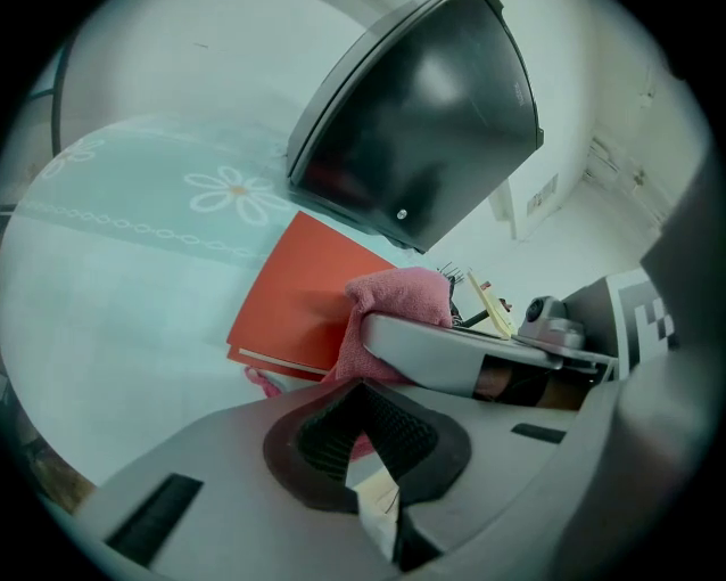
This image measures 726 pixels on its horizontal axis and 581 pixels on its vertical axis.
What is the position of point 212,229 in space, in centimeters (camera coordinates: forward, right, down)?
(13.7, -15.4, -6.2)

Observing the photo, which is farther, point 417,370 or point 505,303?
point 505,303

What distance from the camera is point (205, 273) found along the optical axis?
0.371ft

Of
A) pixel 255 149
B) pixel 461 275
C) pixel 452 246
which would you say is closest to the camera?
pixel 255 149

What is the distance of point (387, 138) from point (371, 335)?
268mm

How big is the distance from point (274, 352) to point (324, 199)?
249 millimetres

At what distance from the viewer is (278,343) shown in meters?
0.097

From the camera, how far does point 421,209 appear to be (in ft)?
1.082

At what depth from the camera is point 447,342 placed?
0.067 meters

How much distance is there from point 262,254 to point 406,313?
15.4 cm

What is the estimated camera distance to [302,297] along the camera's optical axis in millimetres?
126

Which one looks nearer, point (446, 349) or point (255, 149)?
point (446, 349)

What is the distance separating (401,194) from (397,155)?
7.3 cm

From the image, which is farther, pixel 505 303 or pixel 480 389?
pixel 505 303

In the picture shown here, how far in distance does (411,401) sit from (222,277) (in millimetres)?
164

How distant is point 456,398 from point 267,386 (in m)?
0.117

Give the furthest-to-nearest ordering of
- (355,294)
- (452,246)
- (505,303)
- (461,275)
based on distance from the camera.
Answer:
(461,275)
(452,246)
(505,303)
(355,294)

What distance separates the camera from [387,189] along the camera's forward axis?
27.2 cm

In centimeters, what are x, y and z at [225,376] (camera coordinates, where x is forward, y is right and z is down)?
(8.8, -9.0, 5.6)

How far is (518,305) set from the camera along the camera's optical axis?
172.2cm

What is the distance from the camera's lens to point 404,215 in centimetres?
32.7

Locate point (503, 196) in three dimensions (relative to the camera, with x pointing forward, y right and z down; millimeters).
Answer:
(1176, 1267, -850)

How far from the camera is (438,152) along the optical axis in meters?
0.229
